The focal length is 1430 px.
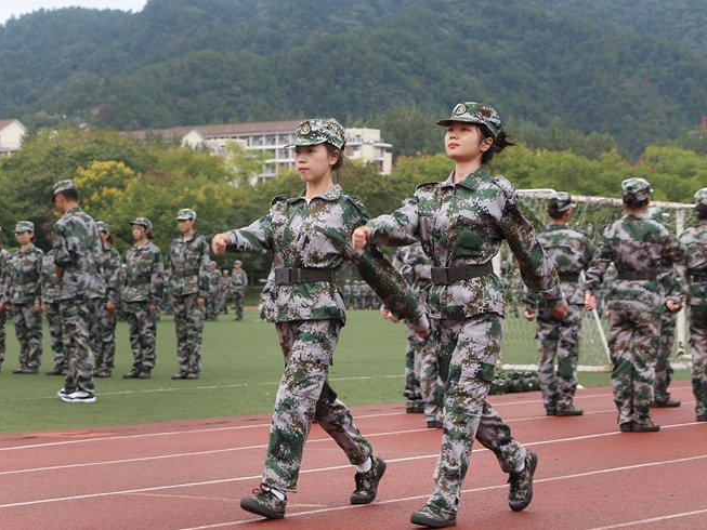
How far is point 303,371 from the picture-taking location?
303 inches

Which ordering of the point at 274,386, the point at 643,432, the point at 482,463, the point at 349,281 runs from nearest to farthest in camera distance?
the point at 482,463, the point at 643,432, the point at 274,386, the point at 349,281

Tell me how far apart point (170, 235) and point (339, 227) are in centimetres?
7055

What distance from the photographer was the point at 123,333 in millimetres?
34511

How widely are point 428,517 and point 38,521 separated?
212 cm

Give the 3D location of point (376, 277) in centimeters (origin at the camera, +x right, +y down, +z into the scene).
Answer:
(13, 7, 800)

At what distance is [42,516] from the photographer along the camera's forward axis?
7.81m

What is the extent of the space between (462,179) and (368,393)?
9872mm

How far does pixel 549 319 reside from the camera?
14259 mm

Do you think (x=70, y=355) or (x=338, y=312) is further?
(x=70, y=355)

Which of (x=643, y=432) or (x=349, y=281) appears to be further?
(x=349, y=281)

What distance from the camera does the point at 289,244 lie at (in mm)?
7894

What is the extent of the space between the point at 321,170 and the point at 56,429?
5931 millimetres

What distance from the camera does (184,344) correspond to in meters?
19.3

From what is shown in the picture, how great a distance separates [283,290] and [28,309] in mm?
13767

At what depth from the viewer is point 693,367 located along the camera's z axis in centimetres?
1329

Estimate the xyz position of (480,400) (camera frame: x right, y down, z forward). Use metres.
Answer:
(0.67, 0.72, 7.54)

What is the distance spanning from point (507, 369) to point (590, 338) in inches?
95.5

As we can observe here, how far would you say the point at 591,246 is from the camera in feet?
47.3

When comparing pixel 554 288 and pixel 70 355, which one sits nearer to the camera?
pixel 554 288

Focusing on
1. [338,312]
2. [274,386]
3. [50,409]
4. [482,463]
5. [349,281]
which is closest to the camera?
[338,312]

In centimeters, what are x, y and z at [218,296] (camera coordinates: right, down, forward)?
(-465, 110, 4900)

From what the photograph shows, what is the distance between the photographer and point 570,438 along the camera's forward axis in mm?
11732
